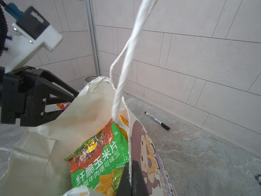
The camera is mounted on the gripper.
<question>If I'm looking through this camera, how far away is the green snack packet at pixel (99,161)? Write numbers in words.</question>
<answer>nineteen centimetres</answer>
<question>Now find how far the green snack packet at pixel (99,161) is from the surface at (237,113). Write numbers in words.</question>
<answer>fifty-one centimetres</answer>
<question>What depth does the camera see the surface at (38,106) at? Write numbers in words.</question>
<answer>eighteen centimetres</answer>
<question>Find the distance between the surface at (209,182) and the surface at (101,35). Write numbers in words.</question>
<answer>eighty-four centimetres</answer>
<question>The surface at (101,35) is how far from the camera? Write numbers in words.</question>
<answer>seventy-one centimetres</answer>
